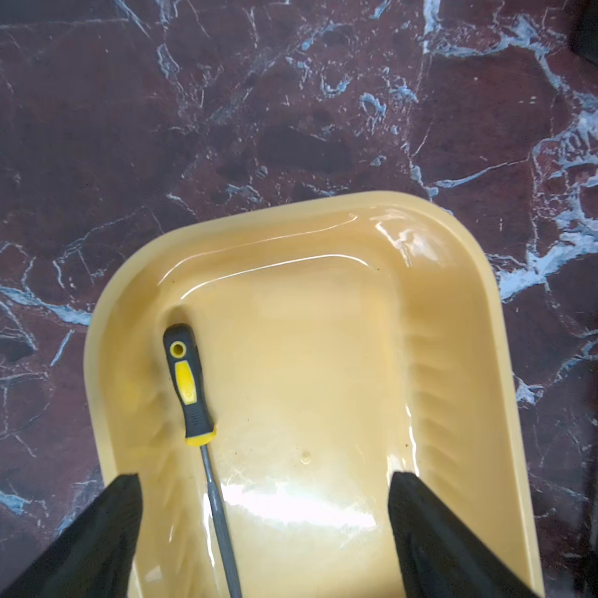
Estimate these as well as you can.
**How do I reposition the tool tip sideways and up or down so it's aimed at the tray @ (336, 297) (centimetres)? A rough figure will do.**
Right by 4 centimetres / up by 0 centimetres

**I need the approach-axis distance from the fingertips to the tray @ (336, 297). [centimetres] A rough figure will do.**
About 11 centimetres

